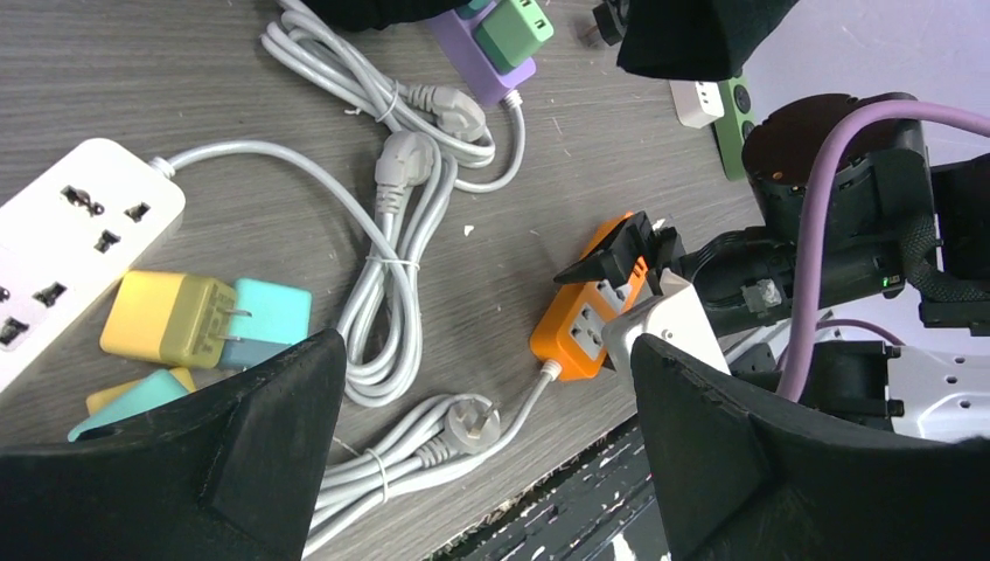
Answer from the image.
Robot, is the plug @ (472, 421) under 90 mm from your finger tips?
=> No
